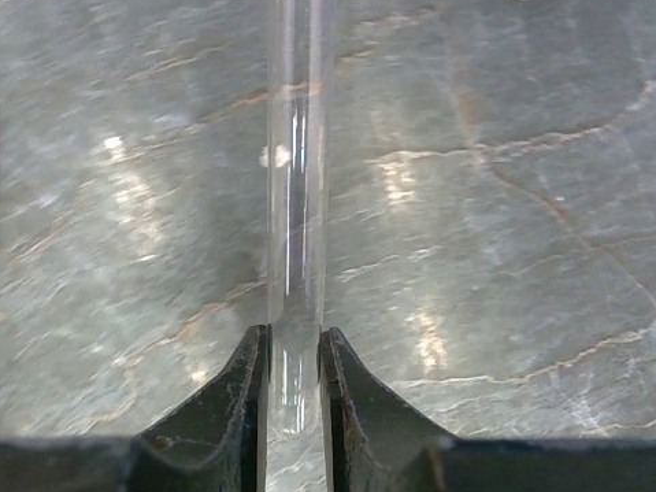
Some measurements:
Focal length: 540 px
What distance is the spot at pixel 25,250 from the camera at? approximately 152 millimetres
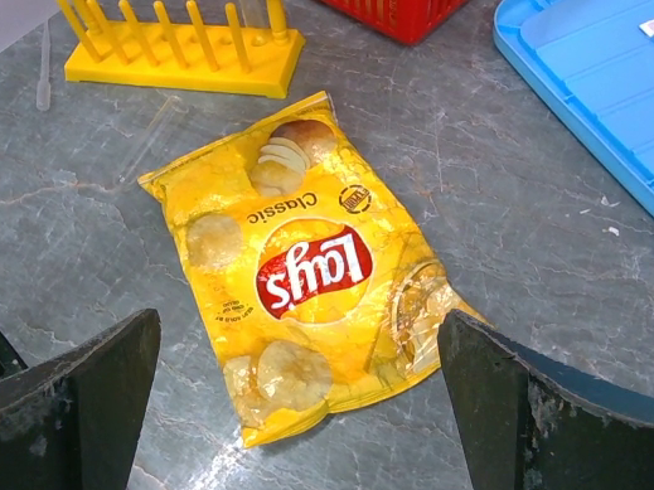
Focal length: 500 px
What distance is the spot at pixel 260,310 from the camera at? approximately 335 millimetres
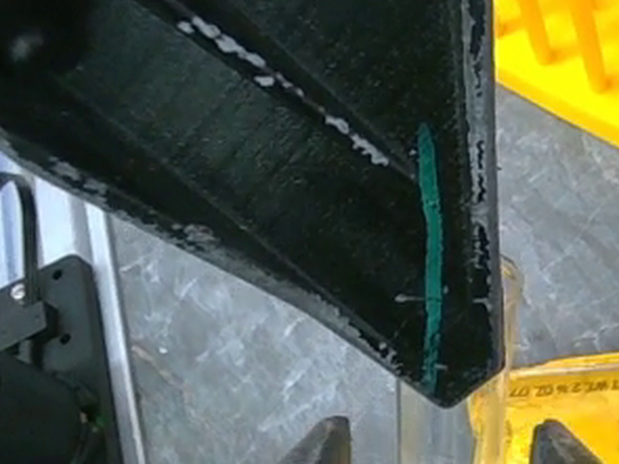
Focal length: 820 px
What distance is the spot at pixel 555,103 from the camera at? approximately 374 millimetres
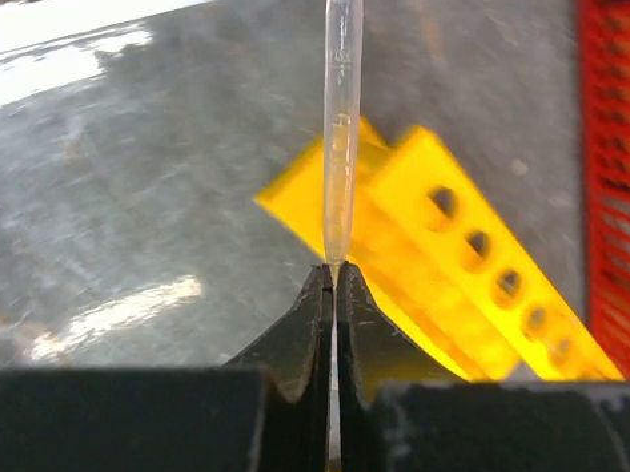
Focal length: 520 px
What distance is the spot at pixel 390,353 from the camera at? approximately 86 millimetres
